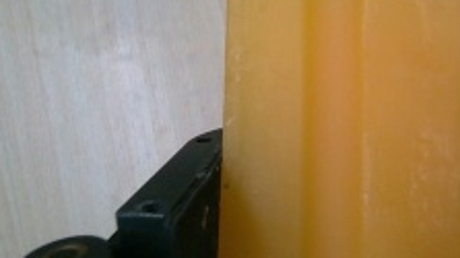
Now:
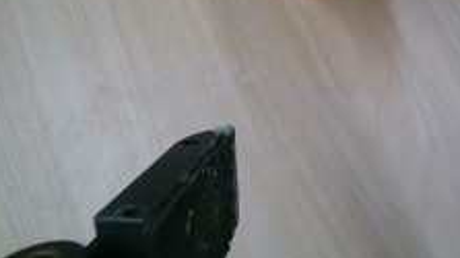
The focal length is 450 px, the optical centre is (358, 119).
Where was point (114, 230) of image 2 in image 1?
on the gripper
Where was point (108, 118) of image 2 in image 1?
hidden
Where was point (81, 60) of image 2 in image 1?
[114, 180]
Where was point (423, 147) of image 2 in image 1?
out of view
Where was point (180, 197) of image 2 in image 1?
on the gripper
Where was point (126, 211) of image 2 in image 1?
on the gripper
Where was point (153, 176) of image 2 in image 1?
on the gripper
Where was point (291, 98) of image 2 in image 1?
out of view
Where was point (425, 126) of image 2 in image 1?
out of view
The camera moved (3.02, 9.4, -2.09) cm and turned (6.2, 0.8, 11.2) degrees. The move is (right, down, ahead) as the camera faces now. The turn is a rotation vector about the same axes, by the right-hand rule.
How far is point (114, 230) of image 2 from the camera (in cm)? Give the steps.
Same point in image 1: it moves with the camera, so can't triangulate
Depth by eye ≈ 6.2 cm
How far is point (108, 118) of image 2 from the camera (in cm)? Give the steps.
Same point in image 1: hidden, so can't triangulate
Depth by eye ≈ 20.0 cm
